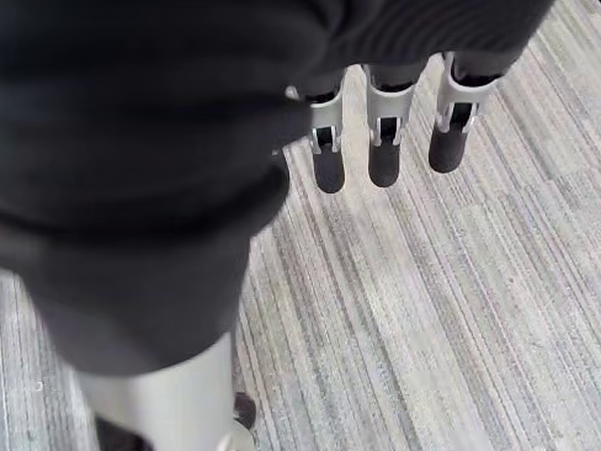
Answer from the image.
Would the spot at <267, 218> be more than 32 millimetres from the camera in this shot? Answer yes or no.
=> yes
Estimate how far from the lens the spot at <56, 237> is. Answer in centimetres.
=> The depth is 6 centimetres.
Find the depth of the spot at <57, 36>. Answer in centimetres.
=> 5 centimetres or so.
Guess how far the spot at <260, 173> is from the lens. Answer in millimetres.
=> 67 millimetres.
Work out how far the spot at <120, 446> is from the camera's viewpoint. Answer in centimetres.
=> Roughly 11 centimetres from the viewpoint.
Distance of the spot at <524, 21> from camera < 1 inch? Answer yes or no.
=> no
